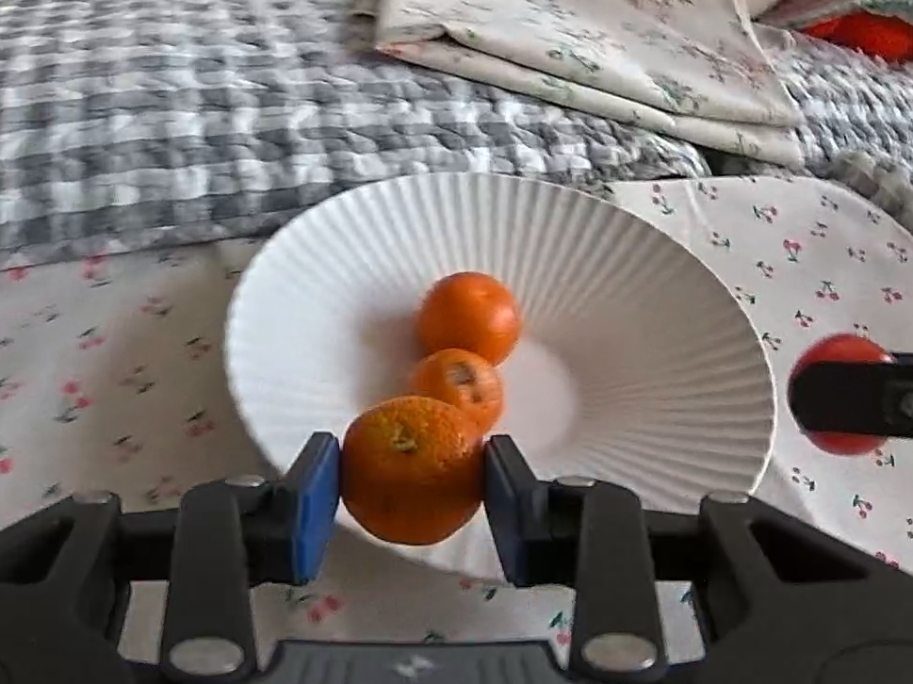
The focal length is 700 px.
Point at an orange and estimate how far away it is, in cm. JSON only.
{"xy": [413, 457], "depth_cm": 14.0}
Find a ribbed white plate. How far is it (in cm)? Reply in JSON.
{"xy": [638, 376], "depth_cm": 28.9}
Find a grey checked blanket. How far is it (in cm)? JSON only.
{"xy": [36, 100], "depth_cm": 33.2}
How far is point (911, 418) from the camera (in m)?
0.12
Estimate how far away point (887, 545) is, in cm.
24.0
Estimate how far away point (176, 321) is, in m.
0.30
